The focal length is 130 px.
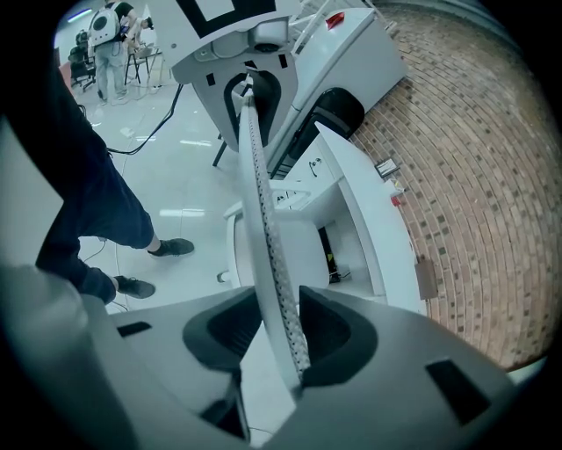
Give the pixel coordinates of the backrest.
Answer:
[291,186]

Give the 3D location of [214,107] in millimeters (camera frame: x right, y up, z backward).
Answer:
(-63, 113, -97)

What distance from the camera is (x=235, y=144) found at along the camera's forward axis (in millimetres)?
141

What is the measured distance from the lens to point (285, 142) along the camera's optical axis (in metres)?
0.963

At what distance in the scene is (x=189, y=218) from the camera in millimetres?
781

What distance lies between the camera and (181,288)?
1.988 ft

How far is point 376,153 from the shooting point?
805mm

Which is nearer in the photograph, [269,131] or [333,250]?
[269,131]

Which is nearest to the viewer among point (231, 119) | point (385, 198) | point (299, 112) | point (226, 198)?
point (231, 119)

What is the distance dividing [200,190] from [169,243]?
1.508 ft

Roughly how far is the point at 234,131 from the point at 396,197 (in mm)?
963

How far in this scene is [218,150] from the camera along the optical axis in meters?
1.111

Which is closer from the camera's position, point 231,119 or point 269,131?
point 231,119

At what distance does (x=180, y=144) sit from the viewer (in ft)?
3.063

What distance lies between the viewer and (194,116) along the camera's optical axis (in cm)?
113.6

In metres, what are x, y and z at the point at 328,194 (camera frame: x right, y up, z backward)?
(0.257, 0.149, -0.660)

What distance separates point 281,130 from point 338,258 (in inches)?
44.44

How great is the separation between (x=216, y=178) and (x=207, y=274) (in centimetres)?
73.5
